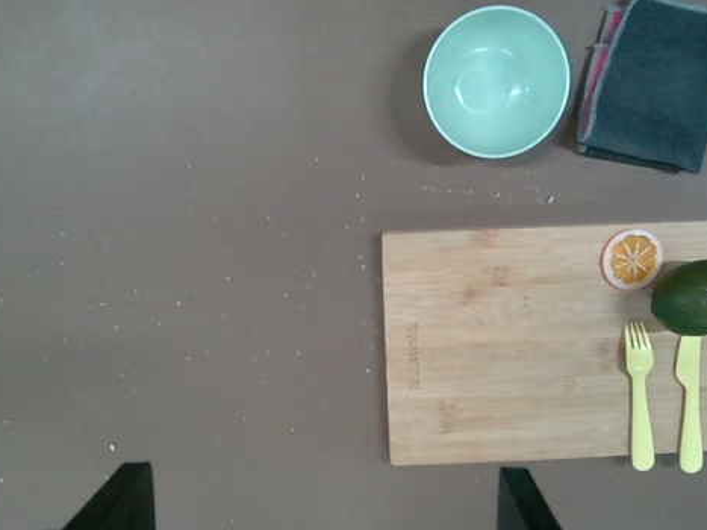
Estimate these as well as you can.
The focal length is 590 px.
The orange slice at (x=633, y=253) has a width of 5.6 cm.
